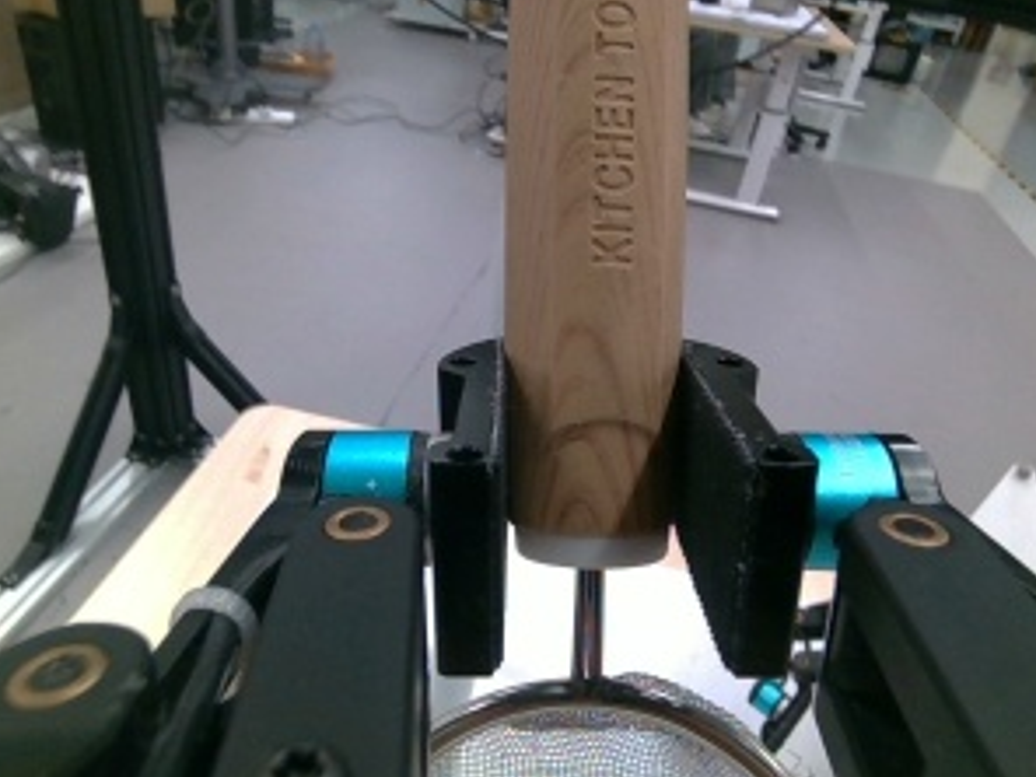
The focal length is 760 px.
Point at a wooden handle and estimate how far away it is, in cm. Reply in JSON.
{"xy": [596, 57], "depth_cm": 9.3}
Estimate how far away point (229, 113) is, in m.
3.023
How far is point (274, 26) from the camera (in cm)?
352.9
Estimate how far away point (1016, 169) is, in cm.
402.8
